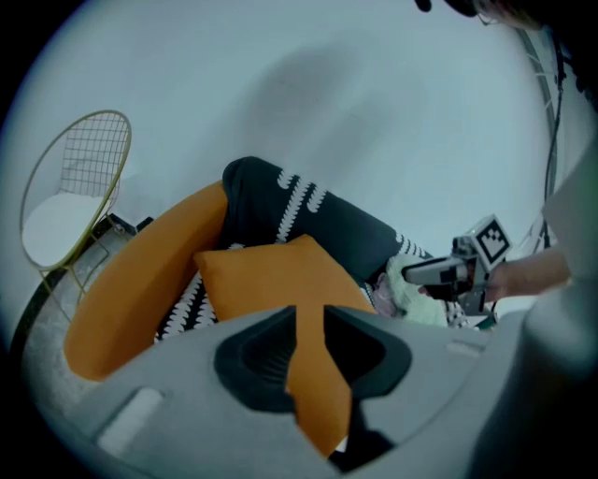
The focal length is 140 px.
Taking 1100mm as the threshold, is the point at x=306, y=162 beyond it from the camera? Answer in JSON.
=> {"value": false}
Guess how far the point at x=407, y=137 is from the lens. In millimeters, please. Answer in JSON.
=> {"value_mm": 427}
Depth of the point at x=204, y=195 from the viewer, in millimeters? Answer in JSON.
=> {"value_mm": 370}
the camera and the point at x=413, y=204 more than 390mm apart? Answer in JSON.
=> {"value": true}
